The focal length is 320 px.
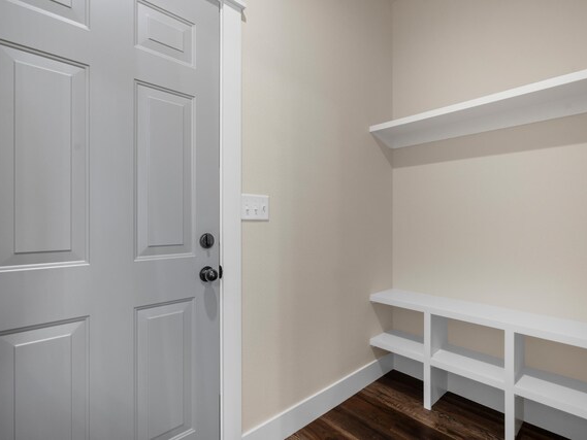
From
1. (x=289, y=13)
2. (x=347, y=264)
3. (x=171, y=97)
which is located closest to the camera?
(x=171, y=97)

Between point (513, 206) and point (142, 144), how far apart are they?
192 cm

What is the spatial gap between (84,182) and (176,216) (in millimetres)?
322

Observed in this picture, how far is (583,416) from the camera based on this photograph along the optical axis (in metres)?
1.34

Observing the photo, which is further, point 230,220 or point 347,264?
point 347,264

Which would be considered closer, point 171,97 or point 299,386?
point 171,97

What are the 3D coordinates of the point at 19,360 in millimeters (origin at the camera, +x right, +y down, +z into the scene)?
(-802, 410, 946)

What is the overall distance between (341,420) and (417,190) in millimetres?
1520

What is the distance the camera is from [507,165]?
182cm

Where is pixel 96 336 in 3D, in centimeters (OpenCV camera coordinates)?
(-65, 39, 107)

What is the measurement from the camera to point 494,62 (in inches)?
73.8

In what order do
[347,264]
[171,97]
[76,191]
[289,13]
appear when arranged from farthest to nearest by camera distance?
[347,264], [289,13], [171,97], [76,191]

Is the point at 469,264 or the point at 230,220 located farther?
the point at 469,264

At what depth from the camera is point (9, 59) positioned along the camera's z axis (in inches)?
36.2

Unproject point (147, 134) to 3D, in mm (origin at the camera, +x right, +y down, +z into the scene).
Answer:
(-536, -314, 1177)

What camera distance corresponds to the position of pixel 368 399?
76.2 inches

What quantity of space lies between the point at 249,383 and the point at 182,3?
1.64 m

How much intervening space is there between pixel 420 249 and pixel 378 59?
1.37m

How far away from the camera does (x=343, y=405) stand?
1883 mm

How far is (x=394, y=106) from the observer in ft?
7.66

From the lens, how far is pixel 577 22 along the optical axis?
63.1 inches

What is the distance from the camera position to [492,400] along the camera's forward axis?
1820 mm

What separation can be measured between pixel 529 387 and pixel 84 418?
1.89m
